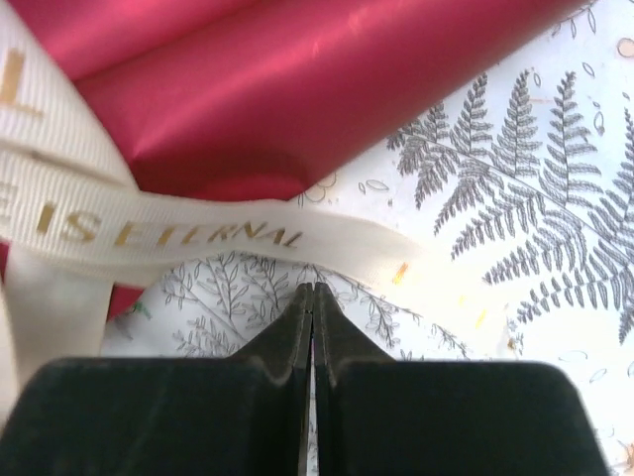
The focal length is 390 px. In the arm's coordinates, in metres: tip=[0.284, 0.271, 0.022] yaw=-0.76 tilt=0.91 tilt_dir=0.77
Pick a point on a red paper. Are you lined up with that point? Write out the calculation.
Red paper: at (297, 89)
Spot straight below the gripper: (313, 291)
Gap right in the image ≈ -0.006 m
Gap up in the image ≈ 0.055 m
Image right, in the arm's axes = (cos(yaw), sin(yaw)) = (cos(-0.76), sin(-0.76)) = (0.725, -0.689)
Image up, in the arm's axes = (-sin(yaw), cos(yaw)) = (0.689, 0.725)
Move = gap right × image right + gap up × image up = -0.006 × (0.725, -0.689) + 0.055 × (0.689, 0.725) = (0.034, 0.044) m
Goal = tip + move = (0.284, 0.271) + (0.034, 0.044) = (0.318, 0.315) m
Distance to move = √(0.034² + 0.044²) = 0.056 m
Lined up (within 0.02 m)? 0.056 ≥ 0.02, so no
